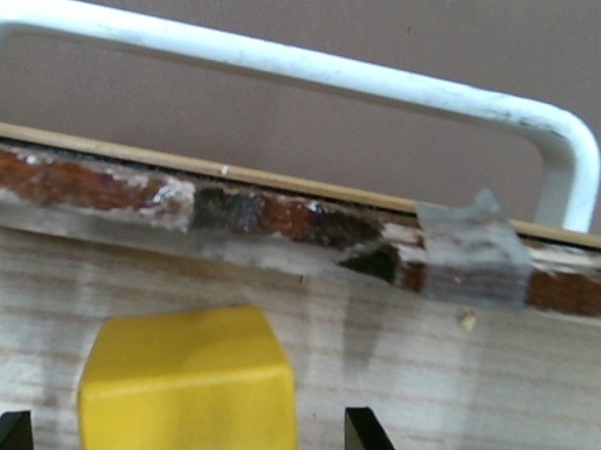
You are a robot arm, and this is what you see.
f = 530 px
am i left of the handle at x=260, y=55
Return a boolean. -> true
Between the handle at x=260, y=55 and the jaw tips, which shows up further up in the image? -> the handle at x=260, y=55
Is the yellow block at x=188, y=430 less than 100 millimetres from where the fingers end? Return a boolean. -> true
